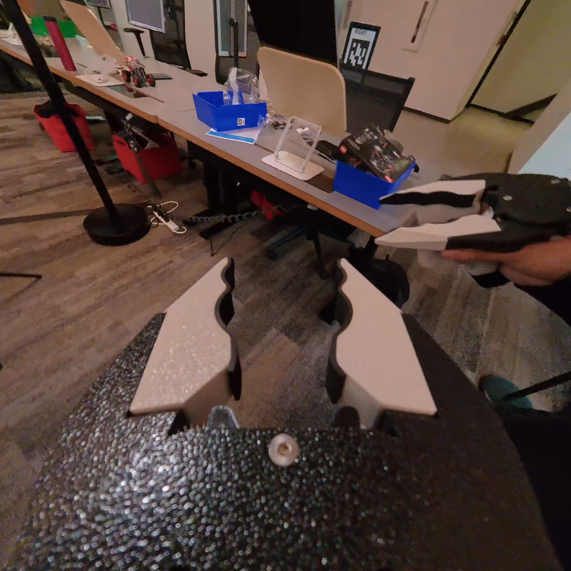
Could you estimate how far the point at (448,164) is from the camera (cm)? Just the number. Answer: 341.1
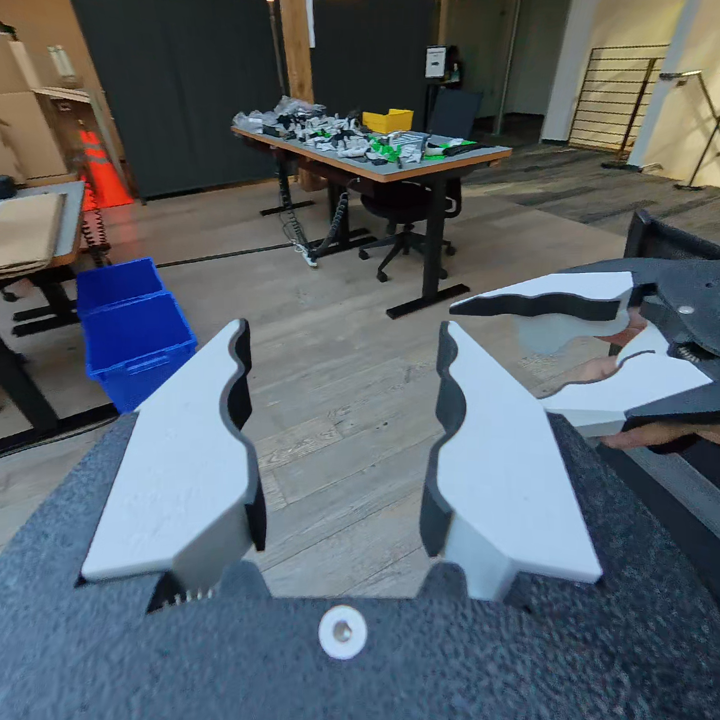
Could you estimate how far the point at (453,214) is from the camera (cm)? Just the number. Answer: 247.8
